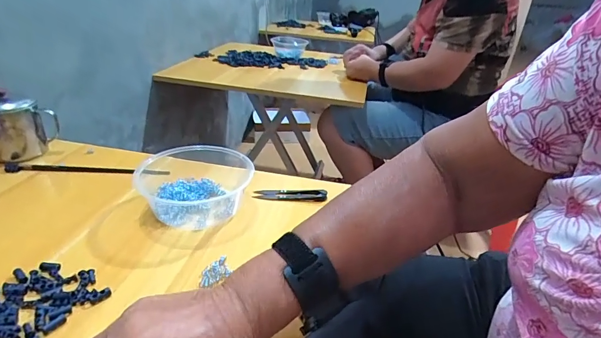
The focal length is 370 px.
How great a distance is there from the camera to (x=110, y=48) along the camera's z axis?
0.89 meters

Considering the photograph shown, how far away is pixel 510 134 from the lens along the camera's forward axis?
250mm

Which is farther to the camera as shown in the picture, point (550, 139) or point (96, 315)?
point (96, 315)

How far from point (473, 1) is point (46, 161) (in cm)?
93.4

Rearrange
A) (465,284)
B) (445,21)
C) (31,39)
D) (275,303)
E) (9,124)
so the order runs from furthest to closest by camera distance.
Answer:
(445,21) > (31,39) > (9,124) > (465,284) > (275,303)

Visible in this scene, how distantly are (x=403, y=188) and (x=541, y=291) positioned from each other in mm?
115

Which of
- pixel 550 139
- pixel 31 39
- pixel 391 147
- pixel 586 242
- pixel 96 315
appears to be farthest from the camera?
pixel 391 147

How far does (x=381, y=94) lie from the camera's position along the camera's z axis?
1.13 meters

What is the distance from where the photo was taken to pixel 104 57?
876 millimetres

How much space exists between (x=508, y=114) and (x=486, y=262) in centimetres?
24.3

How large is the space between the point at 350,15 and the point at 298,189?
2.03 metres

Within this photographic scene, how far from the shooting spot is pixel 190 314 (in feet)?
0.82

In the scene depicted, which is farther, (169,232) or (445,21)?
(445,21)

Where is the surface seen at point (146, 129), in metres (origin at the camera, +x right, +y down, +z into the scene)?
(-0.444, -0.114, 1.064)

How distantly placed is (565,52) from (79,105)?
0.85m

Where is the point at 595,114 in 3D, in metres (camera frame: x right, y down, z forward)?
(0.168, -0.031, 0.210)

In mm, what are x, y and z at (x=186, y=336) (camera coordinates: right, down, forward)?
(-73, 107, 235)

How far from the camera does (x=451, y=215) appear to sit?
1.004 feet

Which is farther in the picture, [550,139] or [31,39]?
[31,39]

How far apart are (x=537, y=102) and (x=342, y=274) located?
181 mm

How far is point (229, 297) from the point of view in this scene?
0.27 metres

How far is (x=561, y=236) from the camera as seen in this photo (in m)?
0.22

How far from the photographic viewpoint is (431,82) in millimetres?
966
